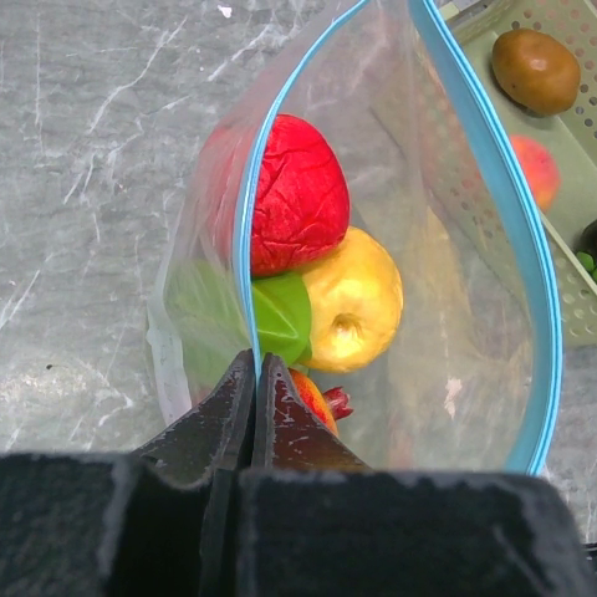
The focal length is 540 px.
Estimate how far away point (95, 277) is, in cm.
35.2
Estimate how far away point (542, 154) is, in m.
0.422
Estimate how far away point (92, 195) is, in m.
0.365
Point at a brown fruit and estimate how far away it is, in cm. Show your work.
Position in the image: (534, 62)
Edges: (493, 47), (576, 93)
Span in the image = sqrt((576 - 493)^2 + (93 - 47)^2) = 95 px
True span ≈ 8.6 cm
Distance from the camera = focal length * true span / span in the image = 540 * 8.6 / 95 = 48.9 cm
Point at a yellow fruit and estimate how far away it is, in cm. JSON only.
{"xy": [351, 280], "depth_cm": 24.2}
